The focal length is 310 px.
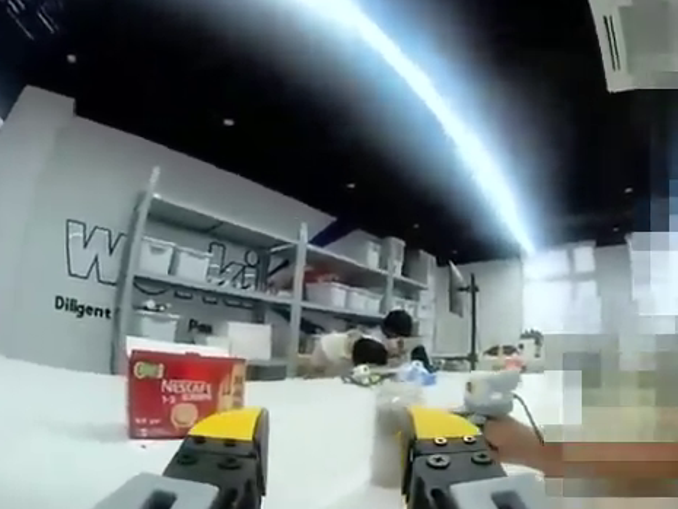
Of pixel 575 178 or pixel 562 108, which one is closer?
pixel 562 108

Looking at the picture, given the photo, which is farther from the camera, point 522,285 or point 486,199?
point 522,285

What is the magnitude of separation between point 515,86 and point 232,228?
2.54 m

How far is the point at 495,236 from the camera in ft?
14.91

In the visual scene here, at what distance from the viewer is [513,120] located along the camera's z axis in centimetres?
208.8

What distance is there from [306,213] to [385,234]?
4.553 ft

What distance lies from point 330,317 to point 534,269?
388.2cm

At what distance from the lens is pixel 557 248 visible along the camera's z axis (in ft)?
14.94

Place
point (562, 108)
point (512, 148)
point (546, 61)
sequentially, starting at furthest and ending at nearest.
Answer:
point (512, 148) > point (562, 108) > point (546, 61)

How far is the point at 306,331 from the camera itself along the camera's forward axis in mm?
3357

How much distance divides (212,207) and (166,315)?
133.2cm

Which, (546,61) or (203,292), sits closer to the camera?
(546,61)

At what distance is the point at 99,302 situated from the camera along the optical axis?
1.91 meters

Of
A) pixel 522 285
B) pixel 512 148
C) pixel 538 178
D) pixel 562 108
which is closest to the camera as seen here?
pixel 562 108

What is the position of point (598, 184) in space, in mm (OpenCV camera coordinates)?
(3090, -880, 2625)

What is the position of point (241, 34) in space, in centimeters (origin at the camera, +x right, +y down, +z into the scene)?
(-63.0, -142.6, 153.8)

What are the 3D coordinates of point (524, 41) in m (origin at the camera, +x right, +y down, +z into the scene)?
(1.172, -1.382, 1.343)

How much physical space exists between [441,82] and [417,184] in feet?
5.02

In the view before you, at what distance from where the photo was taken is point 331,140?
8.730 ft

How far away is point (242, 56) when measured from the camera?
1.72 metres

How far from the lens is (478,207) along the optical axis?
12.124 feet

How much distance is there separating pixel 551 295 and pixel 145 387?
5739 millimetres

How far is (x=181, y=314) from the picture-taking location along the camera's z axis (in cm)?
246.0
